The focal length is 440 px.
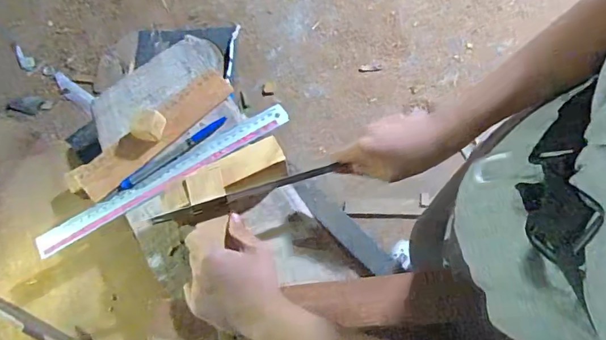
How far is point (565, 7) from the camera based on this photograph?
1463 millimetres

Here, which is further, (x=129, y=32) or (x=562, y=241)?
(x=129, y=32)

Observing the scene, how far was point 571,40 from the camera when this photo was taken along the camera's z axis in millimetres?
354

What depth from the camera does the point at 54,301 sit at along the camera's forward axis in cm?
52.8

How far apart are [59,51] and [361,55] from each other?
1.058m

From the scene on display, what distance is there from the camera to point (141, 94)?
564 millimetres

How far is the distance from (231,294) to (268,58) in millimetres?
1195

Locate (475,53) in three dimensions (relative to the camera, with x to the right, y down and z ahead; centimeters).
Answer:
(55.4, -37.4, 141.6)

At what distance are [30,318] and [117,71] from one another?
3.911 feet

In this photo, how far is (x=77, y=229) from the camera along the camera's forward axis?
50.6 cm

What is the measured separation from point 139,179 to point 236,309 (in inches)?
8.55

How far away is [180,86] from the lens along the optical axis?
0.564 m

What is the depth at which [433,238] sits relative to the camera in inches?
27.50

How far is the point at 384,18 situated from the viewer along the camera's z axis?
1510 millimetres

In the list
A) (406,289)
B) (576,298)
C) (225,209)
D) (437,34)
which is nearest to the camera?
(576,298)

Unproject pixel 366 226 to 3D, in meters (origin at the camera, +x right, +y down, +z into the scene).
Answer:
(0.176, 0.156, 1.216)

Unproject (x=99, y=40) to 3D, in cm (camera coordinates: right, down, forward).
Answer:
(-73.8, -46.9, 159.6)

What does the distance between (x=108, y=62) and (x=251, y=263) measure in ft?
4.500

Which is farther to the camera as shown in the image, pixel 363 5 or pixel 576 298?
pixel 363 5

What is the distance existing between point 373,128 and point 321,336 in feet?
0.647

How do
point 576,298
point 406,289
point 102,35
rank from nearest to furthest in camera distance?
point 576,298 < point 406,289 < point 102,35

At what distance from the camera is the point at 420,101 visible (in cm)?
135.1

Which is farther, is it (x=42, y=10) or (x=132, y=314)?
(x=42, y=10)
